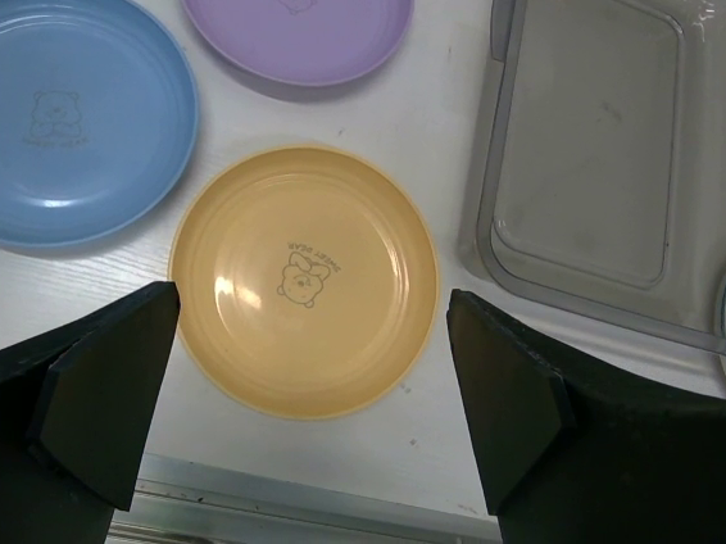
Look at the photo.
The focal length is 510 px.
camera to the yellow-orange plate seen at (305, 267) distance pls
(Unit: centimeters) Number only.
38.3
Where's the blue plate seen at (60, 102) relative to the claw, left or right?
left
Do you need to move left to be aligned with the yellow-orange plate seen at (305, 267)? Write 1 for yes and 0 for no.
1
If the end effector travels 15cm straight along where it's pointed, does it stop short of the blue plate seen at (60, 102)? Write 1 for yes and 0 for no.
1
